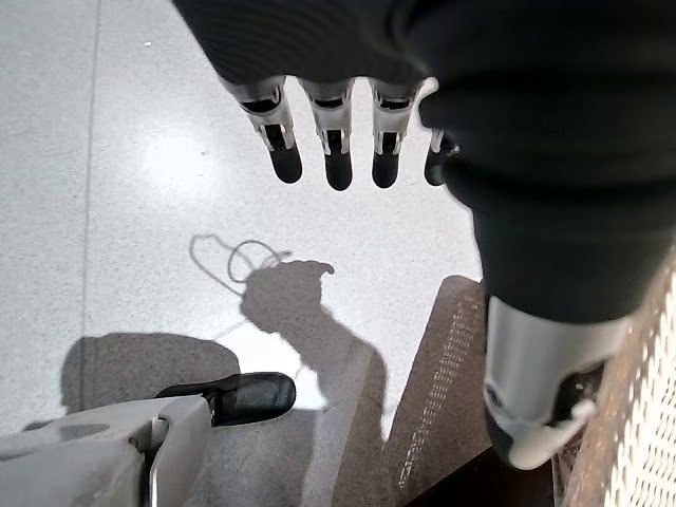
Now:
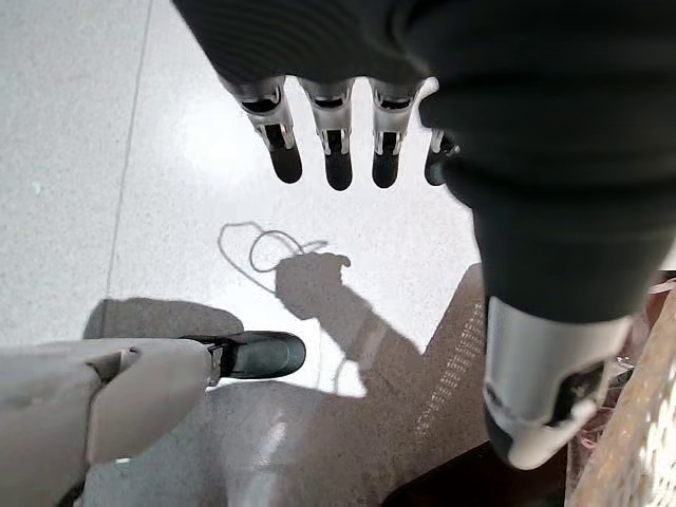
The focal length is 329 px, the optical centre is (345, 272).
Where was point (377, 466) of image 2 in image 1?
[379, 490]
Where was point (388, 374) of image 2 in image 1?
[379, 396]
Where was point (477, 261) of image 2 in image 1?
[450, 273]
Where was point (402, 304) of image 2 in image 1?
[385, 325]
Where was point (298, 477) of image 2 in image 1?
out of view
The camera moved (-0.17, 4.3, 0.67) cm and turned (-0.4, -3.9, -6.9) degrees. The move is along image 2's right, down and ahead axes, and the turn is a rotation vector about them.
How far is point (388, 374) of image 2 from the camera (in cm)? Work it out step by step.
Same point in image 1: (379, 396)
Lens distortion: small
Corrected for the turn = (379, 396) rotated by (0.4, 3.9, 6.9) degrees = (386, 399)
Parallax in y = 399 - 374 = 25 px
Pixels from centre = 399 - 272 = 127 px
Depth = (focal length × move down - pixels from centre × move ahead) / parallax = (329 × 4.3 - 127 × 0.67) / 25 = (1414.7 - 85.09) / 25 = 1329.61 / 25 = 53.2 cm
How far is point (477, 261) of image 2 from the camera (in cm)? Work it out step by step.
Same point in image 1: (450, 273)
Lens distortion: small
Corrected for the turn = (450, 273) rotated by (0.4, 3.9, 6.9) degrees = (474, 285)
Parallax in y = 285 - 261 = 24 px
Pixels from centre = 285 - 272 = 13 px
Depth = (focal length × move down - pixels from centre × move ahead) / parallax = (329 × 4.3 - 13 × 0.67) / 24 = (1414.7 - 8.71) / 24 = 1405.99 / 24 = 58.6 cm
